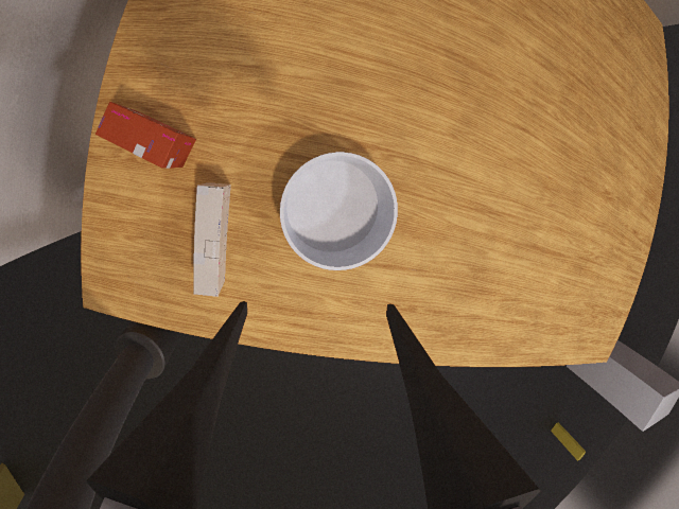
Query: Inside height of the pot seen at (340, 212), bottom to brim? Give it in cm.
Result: Approximately 5.3 centimeters.
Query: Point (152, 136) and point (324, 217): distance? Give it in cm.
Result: Approximately 23.7 centimeters.
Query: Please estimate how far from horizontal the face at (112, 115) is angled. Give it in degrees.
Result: Approximately 0°.
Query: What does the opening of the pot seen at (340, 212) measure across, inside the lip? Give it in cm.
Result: Approximately 13.1 centimeters.
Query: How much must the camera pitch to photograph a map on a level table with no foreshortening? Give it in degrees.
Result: Approximately 19°.
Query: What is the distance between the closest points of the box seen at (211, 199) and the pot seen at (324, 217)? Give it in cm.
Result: Approximately 6.7 centimeters.
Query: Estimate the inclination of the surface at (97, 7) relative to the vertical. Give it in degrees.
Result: Approximately 0°.
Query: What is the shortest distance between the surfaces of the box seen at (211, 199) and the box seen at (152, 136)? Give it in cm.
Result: Approximately 4.1 centimeters.
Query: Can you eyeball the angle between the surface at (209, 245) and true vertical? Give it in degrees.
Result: Approximately 90°.
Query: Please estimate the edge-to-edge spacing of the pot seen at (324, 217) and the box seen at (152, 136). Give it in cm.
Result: Approximately 13.2 centimeters.
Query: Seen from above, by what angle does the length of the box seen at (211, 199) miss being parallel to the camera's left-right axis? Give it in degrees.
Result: Approximately 82°.
